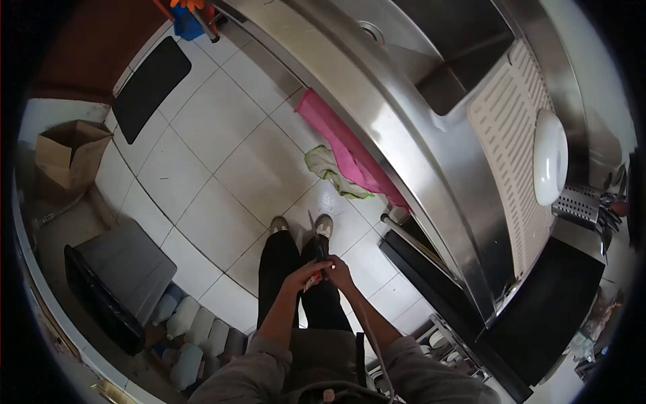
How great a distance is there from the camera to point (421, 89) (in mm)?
464

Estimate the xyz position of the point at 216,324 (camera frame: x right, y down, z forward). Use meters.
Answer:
(-0.721, 0.803, 1.015)

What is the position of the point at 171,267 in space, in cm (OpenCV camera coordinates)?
(-90.6, 38.8, 89.2)

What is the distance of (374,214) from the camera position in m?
1.092

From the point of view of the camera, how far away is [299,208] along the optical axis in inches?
40.95

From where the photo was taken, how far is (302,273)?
0.528 m

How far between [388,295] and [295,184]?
974 mm

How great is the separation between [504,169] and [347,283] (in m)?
0.447

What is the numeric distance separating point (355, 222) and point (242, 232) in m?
0.589

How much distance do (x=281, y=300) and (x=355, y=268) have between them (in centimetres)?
78.9

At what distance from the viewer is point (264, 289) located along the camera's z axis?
827 mm

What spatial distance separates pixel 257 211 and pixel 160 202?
0.579 meters

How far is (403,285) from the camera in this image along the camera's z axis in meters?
1.256

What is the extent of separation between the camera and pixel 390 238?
108.3 cm

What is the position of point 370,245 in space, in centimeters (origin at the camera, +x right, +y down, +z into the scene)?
(24.1, 25.7, 113.4)

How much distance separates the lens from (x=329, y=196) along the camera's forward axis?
3.496ft

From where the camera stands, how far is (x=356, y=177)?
53.5cm
